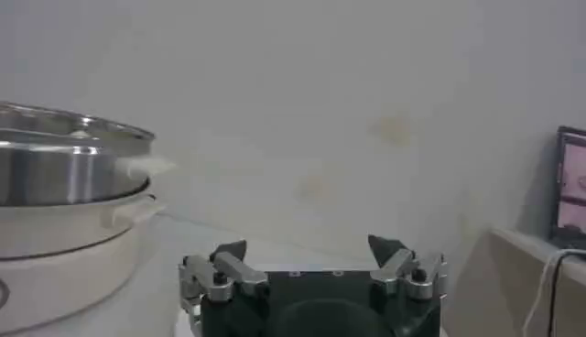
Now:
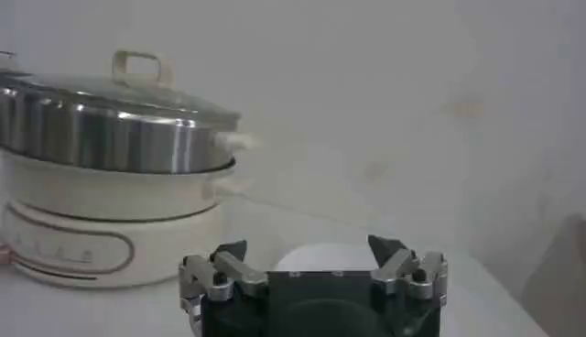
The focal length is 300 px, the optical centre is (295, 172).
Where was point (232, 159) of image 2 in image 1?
[144, 183]
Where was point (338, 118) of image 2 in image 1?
[274, 141]
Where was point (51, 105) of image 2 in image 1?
out of view
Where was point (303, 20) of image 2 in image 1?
[239, 44]
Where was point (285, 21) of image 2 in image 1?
[221, 43]
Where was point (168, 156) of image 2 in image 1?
[64, 185]
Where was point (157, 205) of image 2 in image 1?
[46, 238]
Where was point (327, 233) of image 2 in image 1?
[259, 257]
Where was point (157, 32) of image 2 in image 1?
[87, 46]
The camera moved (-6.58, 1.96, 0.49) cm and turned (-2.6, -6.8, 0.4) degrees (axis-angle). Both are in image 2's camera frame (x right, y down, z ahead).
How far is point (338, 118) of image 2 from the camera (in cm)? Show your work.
Same point in image 1: (274, 141)
Lens distortion: small
With the camera's turn undone = (274, 141) rotated by (2.6, 6.8, -0.4) degrees = (309, 127)
Parallax in x = 309 - 338 = -29 px
Pixels from centre = 309 - 295 = 14 px
Depth = (focal length × move right - pixels from centre × move ahead) / parallax = (300 × (-6.58) - 14 × 0.49) / (-29) = (-1974 - 6.86) / (-29) = -1980.86 / (-29) = 68.3 cm
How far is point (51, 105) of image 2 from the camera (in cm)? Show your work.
Same point in image 1: out of view, so can't triangulate
Depth by eye ≈ 28.5 cm
